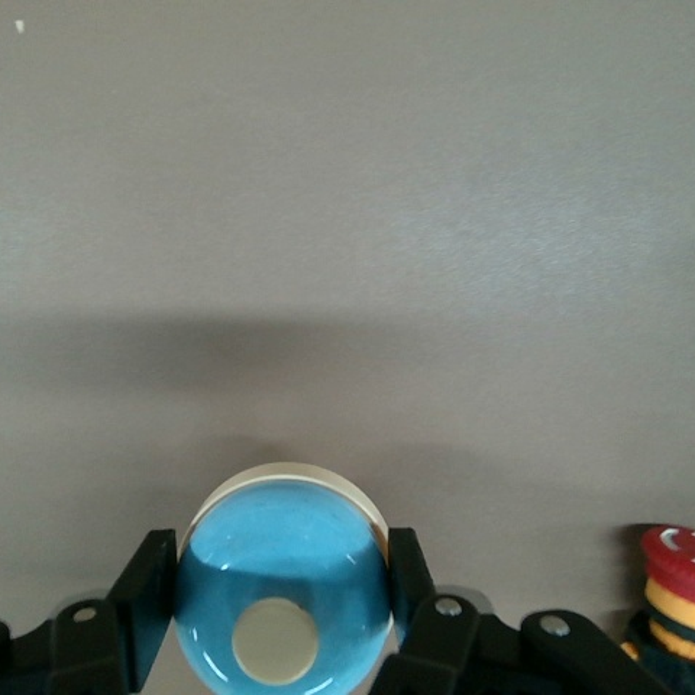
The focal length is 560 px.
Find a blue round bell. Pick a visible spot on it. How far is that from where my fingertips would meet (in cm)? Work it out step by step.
Where the fingertips would meet: at (280, 553), depth ≈ 16.4 cm
Blue round bell: at (283, 611), depth ≈ 12.7 cm
Ahead = object depth - fingertip depth = 12.7 - 16.4 = -3.7 cm
Right of the fingertips ≈ 0.3 cm
Down from the fingertips ≈ 0.0 cm
Distance = √(ahead² + right² + down²) = √((-3.7)² + 0.3² + 0.0²) = 3.7 cm
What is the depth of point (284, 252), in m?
0.22
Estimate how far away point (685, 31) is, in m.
0.20
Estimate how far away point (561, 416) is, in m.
0.21
